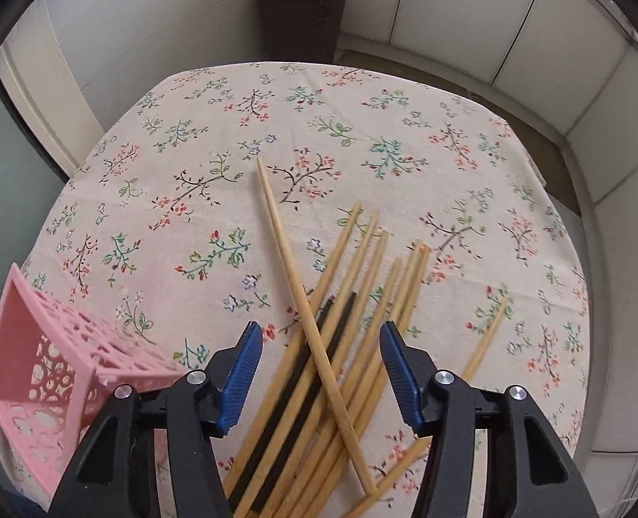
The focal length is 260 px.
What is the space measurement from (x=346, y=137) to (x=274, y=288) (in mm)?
139

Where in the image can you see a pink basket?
[48, 380]

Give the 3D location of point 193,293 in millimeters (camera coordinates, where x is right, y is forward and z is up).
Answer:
(-81, 155, -22)

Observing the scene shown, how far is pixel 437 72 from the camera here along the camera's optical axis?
71.2cm

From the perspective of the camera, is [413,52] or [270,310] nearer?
[270,310]

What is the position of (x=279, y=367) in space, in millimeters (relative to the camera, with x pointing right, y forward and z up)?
(-23, 139, -62)

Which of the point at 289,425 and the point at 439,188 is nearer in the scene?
the point at 289,425

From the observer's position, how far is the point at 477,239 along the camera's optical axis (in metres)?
0.181

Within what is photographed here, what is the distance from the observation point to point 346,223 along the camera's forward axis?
0.585 ft

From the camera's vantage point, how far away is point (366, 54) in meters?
0.750

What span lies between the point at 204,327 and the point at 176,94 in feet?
0.911

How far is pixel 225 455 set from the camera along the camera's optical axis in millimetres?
117

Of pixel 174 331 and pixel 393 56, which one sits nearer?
pixel 174 331

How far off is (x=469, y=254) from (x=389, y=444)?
0.146 metres

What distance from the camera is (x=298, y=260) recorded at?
0.167m

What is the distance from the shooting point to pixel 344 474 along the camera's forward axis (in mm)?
117

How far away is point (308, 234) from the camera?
0.572 ft

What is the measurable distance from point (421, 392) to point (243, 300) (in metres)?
0.117

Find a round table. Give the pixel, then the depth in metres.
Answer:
(408, 126), 0.213 metres

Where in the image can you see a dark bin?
[300, 22]
